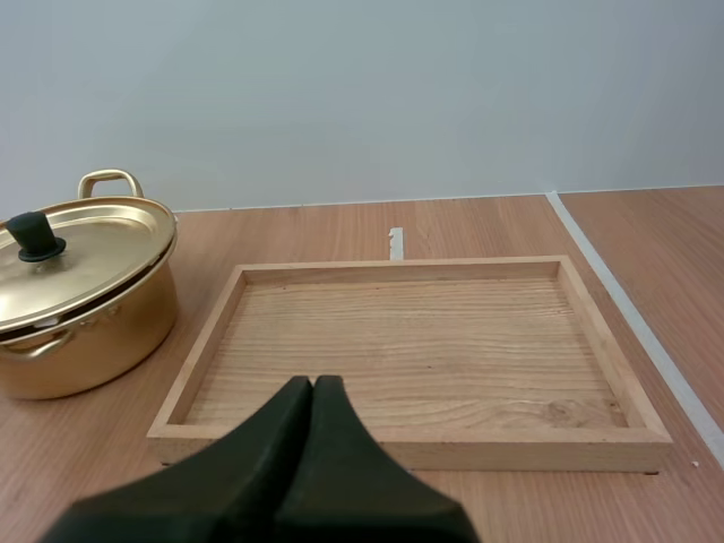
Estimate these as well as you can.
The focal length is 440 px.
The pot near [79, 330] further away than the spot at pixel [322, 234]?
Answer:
nope
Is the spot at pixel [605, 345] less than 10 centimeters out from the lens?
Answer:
nope
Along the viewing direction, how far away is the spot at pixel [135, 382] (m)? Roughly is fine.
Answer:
0.29 meters
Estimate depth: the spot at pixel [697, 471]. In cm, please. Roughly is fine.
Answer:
21 centimeters
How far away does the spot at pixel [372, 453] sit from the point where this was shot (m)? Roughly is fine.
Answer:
0.07 meters
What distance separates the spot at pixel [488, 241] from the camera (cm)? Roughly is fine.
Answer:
40 centimeters
